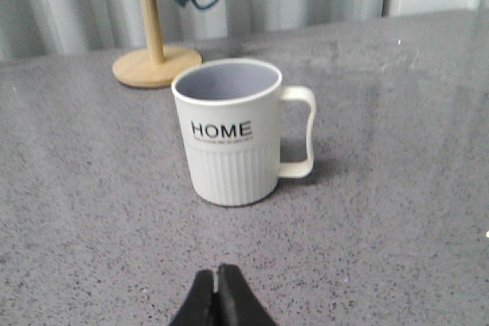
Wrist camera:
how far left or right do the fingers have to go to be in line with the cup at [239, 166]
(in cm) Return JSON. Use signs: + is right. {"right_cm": 1.6}
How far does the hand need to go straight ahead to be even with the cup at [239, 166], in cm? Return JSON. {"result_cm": 18.3}
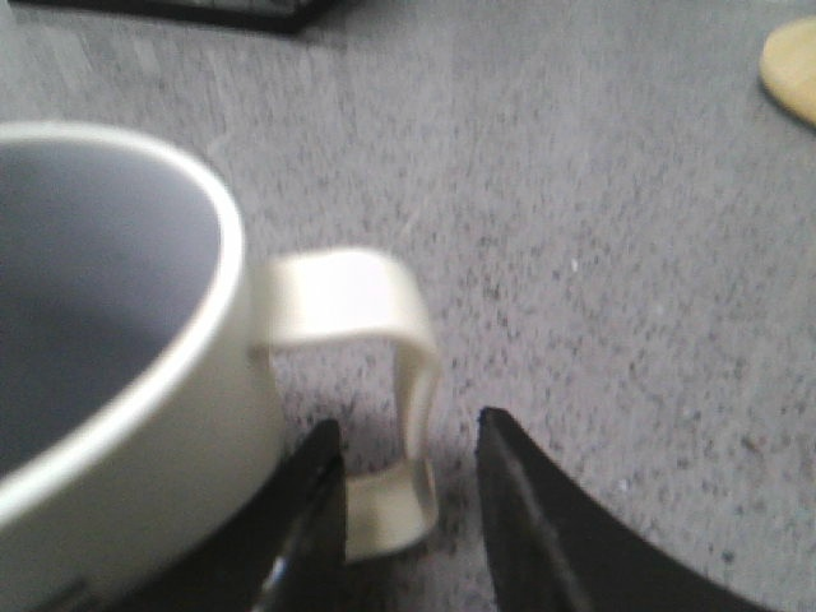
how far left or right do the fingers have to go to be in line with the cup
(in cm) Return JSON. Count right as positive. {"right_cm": -2.5}
